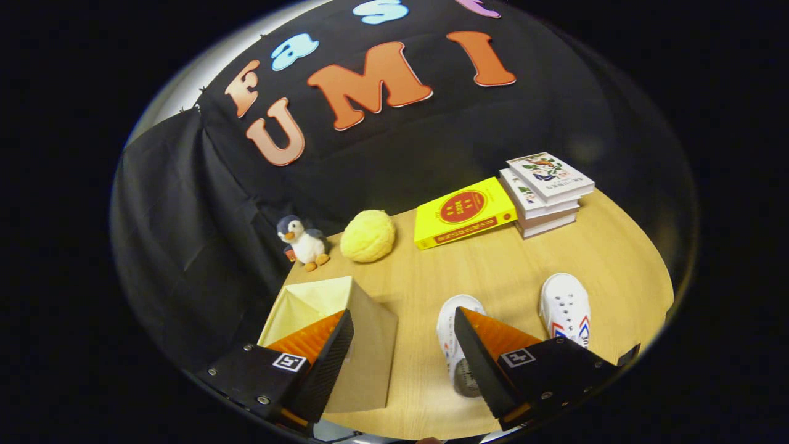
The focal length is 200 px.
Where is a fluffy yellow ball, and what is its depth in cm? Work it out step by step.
Pixel: (368, 235)
Opposite edges: (341, 236), (396, 236)
Size in the image = 396 - 341 = 55 px
Actual size ~ 14.6 cm
Distance = focal length * actual size / size in the image = 200 * 14.6 / 55 = 53.1 cm
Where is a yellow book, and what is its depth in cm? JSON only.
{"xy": [463, 213], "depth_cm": 48.7}
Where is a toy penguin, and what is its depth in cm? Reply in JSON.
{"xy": [302, 242], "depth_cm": 64.4}
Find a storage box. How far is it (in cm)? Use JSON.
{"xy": [367, 349], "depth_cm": 24.6}
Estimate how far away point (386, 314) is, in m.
0.33
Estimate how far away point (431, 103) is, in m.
0.52
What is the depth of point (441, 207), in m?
0.56
